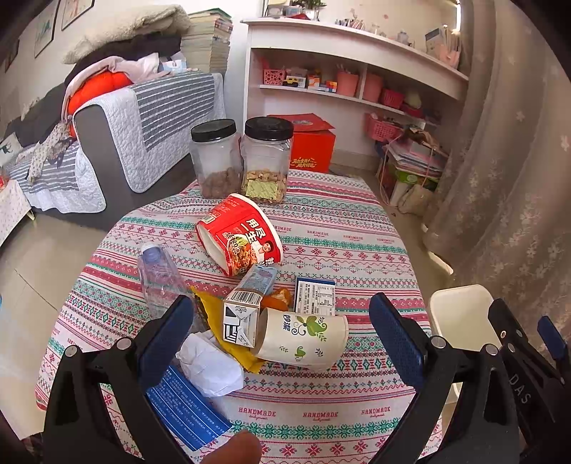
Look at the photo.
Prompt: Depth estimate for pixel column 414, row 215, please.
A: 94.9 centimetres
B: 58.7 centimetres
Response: A

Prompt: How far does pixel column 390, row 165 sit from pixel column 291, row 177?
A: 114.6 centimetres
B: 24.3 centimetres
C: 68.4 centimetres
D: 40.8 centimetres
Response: C

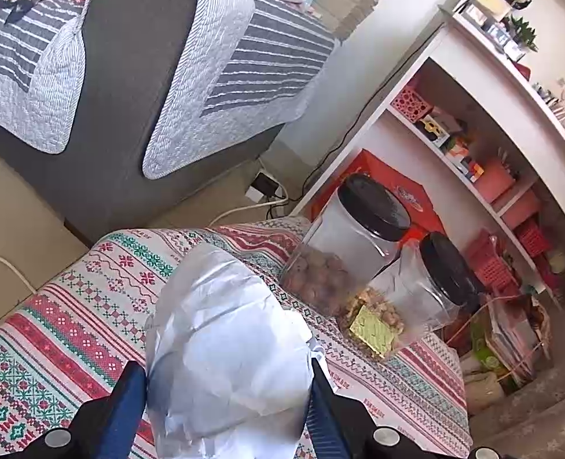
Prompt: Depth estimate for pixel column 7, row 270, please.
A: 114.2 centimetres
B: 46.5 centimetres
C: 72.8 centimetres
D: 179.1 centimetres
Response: B

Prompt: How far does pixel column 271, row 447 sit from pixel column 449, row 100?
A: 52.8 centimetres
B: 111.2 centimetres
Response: B

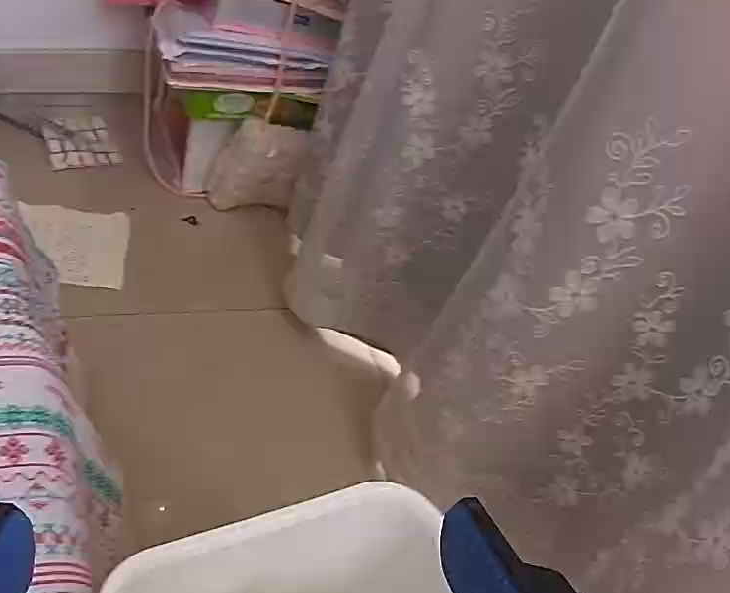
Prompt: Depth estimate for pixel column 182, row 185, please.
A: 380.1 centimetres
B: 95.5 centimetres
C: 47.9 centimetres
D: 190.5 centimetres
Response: B

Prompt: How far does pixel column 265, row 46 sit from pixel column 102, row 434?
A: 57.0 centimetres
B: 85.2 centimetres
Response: A

